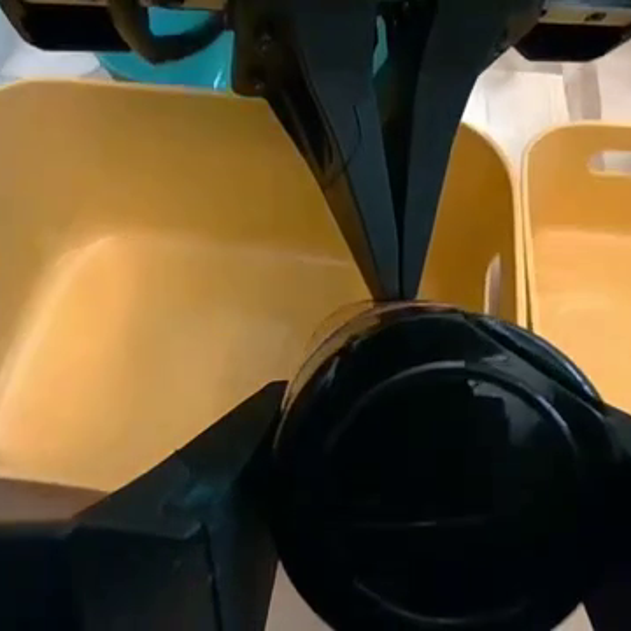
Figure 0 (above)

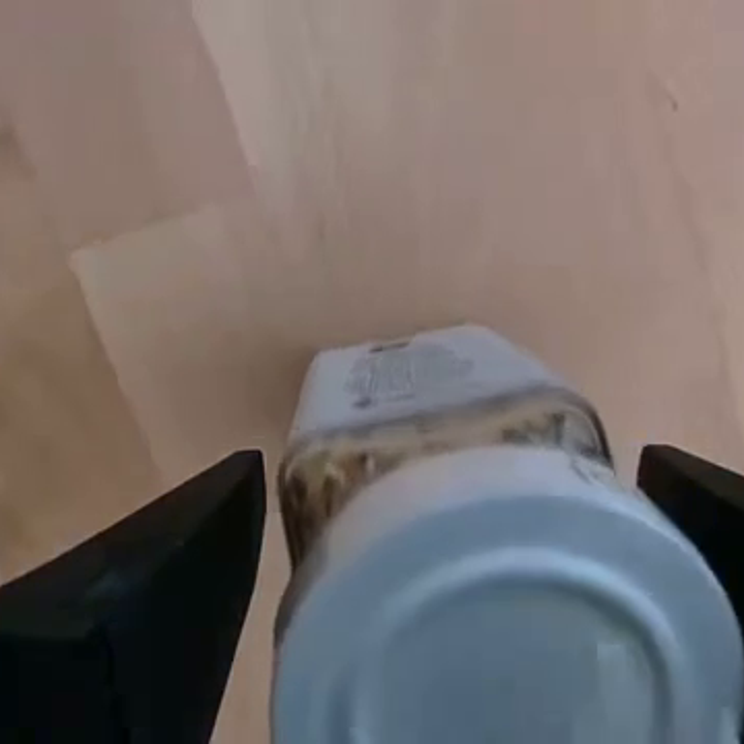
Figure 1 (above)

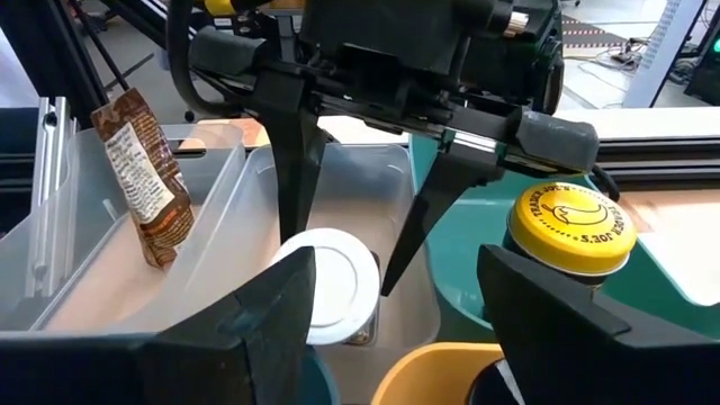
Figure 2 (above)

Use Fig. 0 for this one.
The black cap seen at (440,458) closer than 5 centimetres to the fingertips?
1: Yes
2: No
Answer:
1
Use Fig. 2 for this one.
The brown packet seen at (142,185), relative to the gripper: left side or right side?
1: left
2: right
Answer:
1
